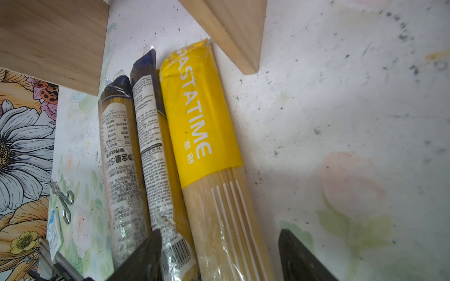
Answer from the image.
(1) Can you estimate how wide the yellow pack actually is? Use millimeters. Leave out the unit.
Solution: 66
